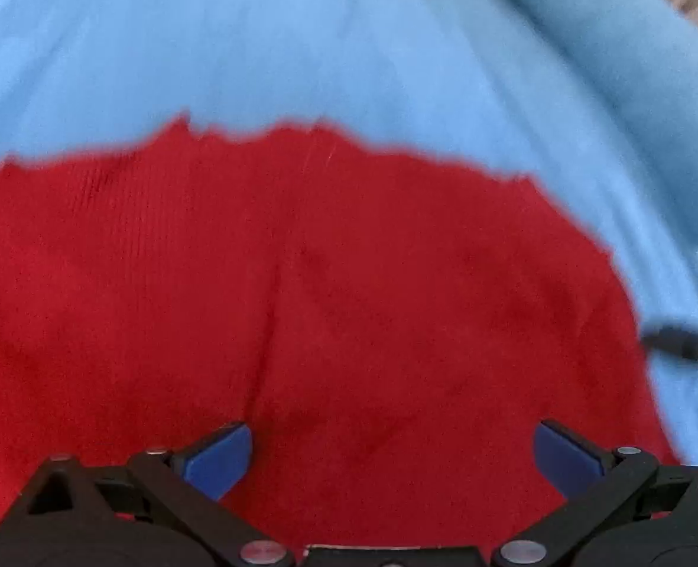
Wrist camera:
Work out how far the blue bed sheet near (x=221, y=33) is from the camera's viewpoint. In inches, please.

The blue bed sheet near (x=221, y=33) sits about 10.1 in away.

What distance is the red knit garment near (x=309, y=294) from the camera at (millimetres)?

Roughly 174 mm.

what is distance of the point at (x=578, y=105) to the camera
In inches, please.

16.3 in from the camera.

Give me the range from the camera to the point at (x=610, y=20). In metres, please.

It's about 0.416 m away.

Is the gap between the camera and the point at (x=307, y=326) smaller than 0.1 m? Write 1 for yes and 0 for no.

0

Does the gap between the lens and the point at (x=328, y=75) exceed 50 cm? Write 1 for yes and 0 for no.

0

